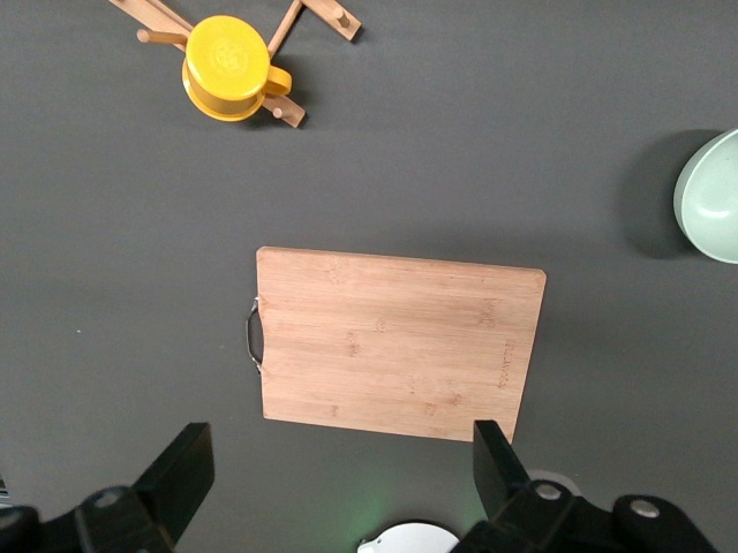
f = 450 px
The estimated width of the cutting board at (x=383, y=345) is 32.3 cm.
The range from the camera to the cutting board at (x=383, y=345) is 54.4 cm.
